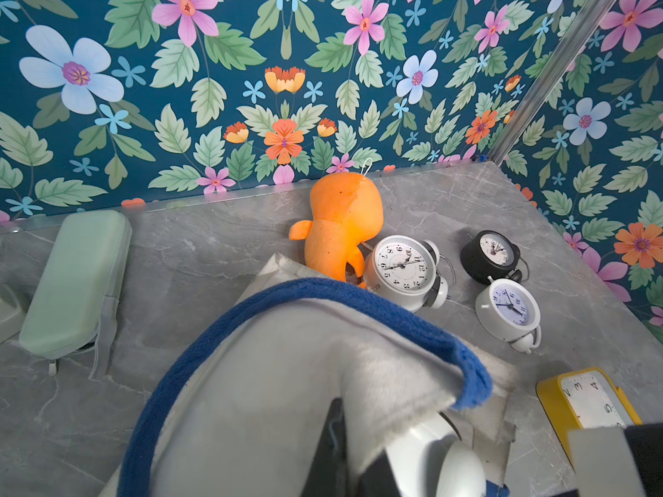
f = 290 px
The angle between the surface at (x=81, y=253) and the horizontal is 7 degrees.
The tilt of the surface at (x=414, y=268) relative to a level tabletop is 6 degrees.
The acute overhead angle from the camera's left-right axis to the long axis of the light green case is 84 degrees.
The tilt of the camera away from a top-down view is 38 degrees.
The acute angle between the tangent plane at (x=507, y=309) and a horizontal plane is 9 degrees.
